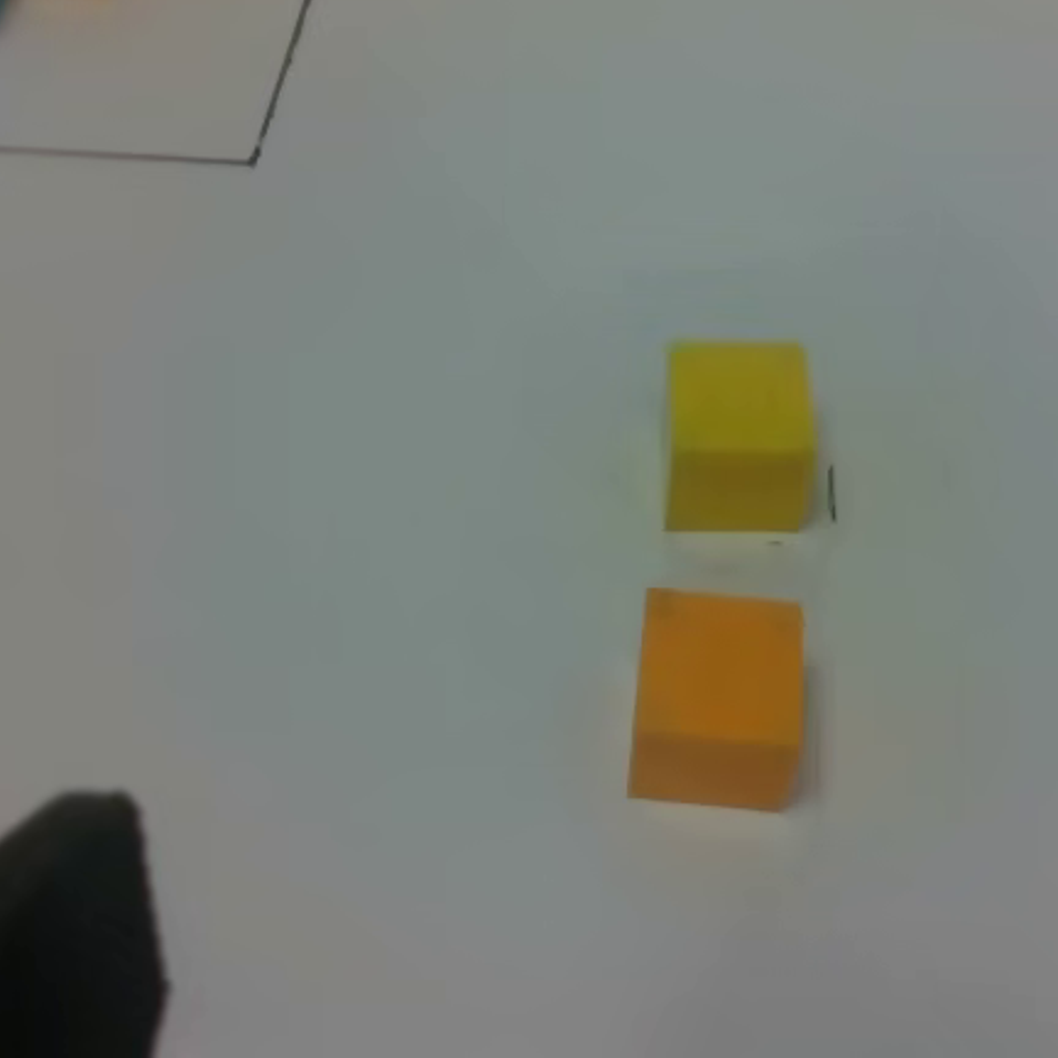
### A horizontal line sweeps down the photo from the top edge. Which of the loose orange cube at 718,694 or the loose yellow cube at 738,437 does it touch first?
the loose yellow cube

### The loose orange cube at 718,694 gets reached by a sideways scan starting at the image centre if the scan goes which way, left or right?
right

